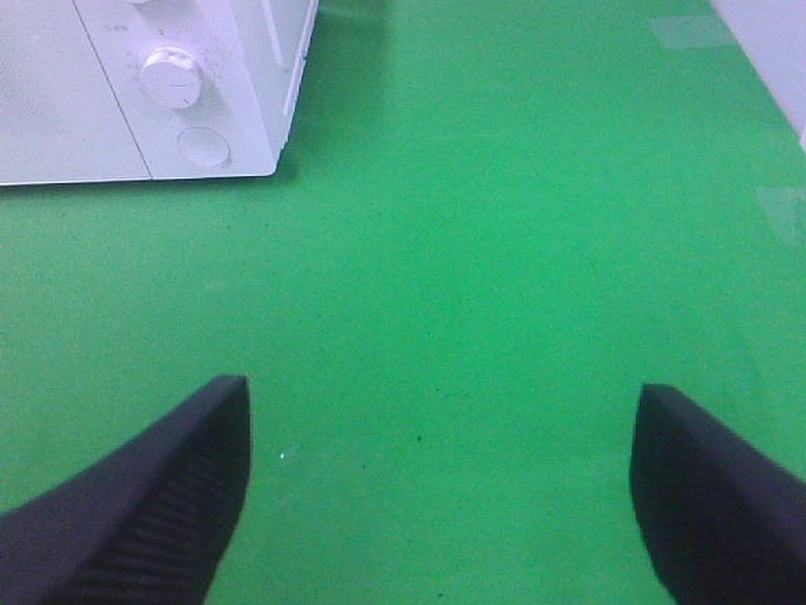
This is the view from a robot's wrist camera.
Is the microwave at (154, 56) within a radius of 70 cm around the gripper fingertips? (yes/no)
Yes.
